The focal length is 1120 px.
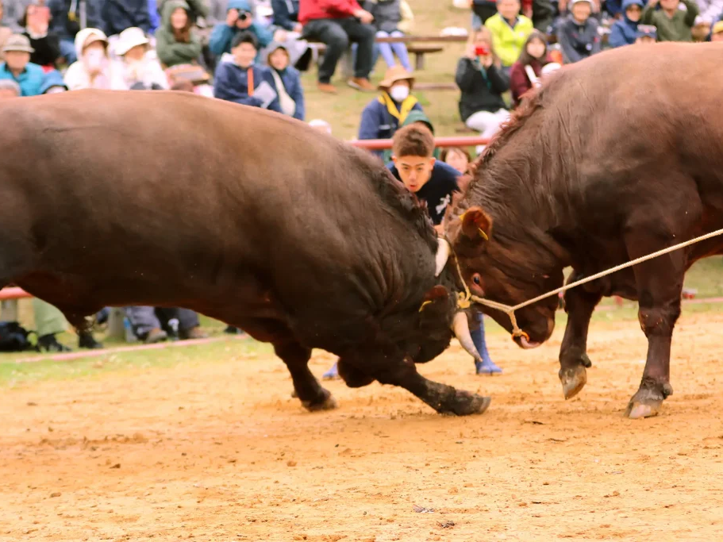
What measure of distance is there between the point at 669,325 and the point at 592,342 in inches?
117

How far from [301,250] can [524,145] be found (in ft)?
5.22

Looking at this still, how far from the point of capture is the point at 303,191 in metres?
5.69

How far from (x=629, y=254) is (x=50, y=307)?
5.52 metres

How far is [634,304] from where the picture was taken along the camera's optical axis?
37.0ft

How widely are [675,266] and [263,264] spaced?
2.21m

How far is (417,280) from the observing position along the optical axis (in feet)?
20.5

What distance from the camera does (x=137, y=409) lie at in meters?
7.20

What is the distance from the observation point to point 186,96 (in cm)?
572

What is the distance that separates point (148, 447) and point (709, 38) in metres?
10.9

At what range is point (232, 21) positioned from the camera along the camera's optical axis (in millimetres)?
12621

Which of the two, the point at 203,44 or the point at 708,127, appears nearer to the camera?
the point at 708,127

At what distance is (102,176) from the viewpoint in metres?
5.17

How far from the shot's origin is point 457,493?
4585 mm

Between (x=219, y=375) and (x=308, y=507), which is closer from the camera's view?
(x=308, y=507)

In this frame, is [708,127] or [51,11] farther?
[51,11]

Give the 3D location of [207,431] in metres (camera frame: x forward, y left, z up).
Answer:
(6.42, 0.88, -0.92)

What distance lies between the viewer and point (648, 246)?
594 centimetres

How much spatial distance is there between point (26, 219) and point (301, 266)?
1373 millimetres

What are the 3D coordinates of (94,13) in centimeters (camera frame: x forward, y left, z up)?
(1284, 305, 295)

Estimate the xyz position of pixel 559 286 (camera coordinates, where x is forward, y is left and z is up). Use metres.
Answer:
(6.69, -1.17, -0.09)

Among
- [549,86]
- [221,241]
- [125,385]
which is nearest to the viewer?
[221,241]

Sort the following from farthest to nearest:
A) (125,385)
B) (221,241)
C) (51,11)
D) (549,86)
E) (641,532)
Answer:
(51,11), (125,385), (549,86), (221,241), (641,532)
